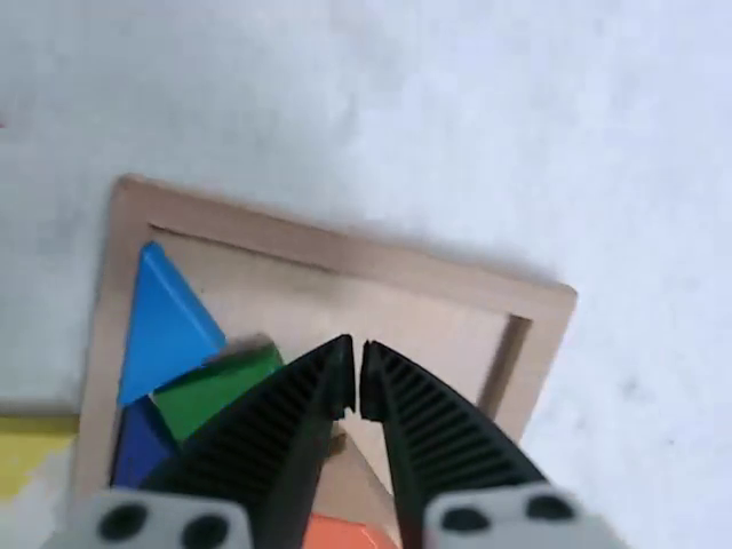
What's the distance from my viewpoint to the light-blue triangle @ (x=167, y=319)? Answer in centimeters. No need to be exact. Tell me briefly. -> Looks like 13 cm.
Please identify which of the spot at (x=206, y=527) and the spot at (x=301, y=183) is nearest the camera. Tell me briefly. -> The spot at (x=206, y=527) is nearer.
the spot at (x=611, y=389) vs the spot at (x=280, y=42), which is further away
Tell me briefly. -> Probably the spot at (x=611, y=389).
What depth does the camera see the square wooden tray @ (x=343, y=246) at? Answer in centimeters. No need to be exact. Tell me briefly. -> Maybe 13 cm.
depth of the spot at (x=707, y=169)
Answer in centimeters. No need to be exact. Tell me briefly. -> 13 cm.
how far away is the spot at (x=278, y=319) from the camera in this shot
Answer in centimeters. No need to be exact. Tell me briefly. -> About 14 cm from the camera.
